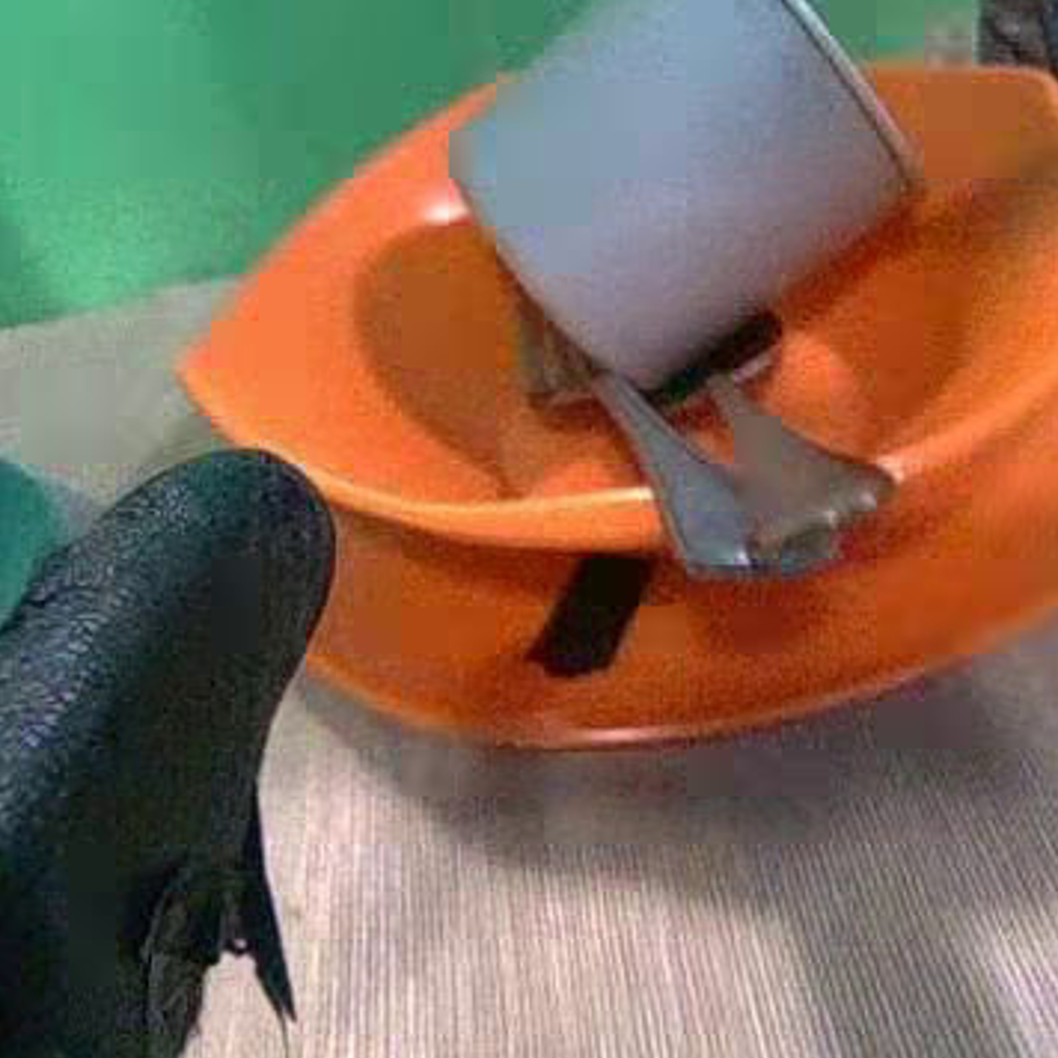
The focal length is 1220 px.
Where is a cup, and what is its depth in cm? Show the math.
Location: (693, 150)
Opposite edges: (526, 287), (826, 30)
Size in pixels = sqrt((826 - 526)**2 + (287 - 30)**2) = 395 px
True size ~ 7.7 cm
Distance from the camera = focal length * true size / size in pixels = 1220 * 7.7 / 395 = 23.8 cm
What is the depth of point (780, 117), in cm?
23.6
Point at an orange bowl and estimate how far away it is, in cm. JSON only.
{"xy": [364, 358], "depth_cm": 26.7}
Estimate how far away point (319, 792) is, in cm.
22.3
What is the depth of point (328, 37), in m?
0.376
